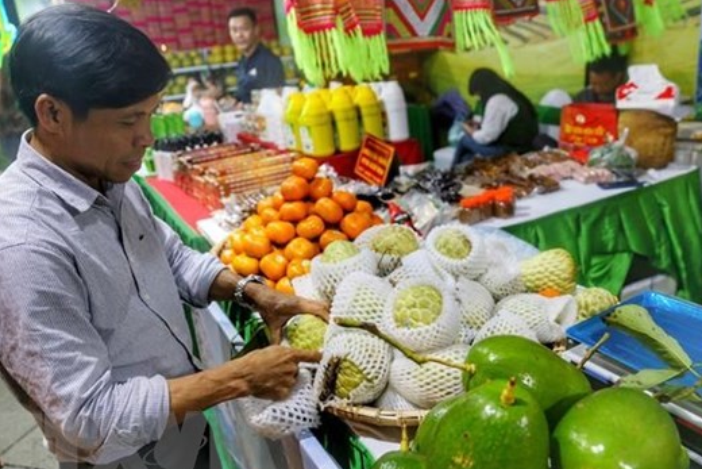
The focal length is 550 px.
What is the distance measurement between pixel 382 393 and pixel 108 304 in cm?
61

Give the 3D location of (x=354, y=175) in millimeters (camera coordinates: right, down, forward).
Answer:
(19, -317, 2904)

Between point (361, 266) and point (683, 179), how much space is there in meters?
2.30

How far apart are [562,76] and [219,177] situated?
4342mm

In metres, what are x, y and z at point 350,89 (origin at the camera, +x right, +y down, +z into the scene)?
(0.00, -0.77, 2.92)

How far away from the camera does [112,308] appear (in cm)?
116

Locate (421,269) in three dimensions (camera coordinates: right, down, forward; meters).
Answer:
(0.18, 0.09, 1.41)

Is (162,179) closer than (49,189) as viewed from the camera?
No

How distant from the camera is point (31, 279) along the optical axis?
3.19ft

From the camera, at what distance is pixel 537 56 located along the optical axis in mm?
5894

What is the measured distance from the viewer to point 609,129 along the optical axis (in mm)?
3163

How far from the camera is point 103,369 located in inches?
40.9

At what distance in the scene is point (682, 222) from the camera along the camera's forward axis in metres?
2.84

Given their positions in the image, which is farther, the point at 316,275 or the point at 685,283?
the point at 685,283

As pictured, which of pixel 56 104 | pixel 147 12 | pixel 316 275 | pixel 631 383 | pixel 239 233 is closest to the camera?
pixel 631 383

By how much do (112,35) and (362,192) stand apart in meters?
1.47

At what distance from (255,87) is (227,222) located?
2576 mm

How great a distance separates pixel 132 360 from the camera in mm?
1228

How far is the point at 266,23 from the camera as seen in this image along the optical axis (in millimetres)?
7540

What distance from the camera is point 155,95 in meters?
1.10

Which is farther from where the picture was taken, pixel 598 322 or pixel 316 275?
pixel 316 275

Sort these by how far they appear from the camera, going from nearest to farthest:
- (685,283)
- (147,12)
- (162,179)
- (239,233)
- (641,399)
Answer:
(641,399) < (239,233) < (685,283) < (162,179) < (147,12)

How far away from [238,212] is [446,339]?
154 cm
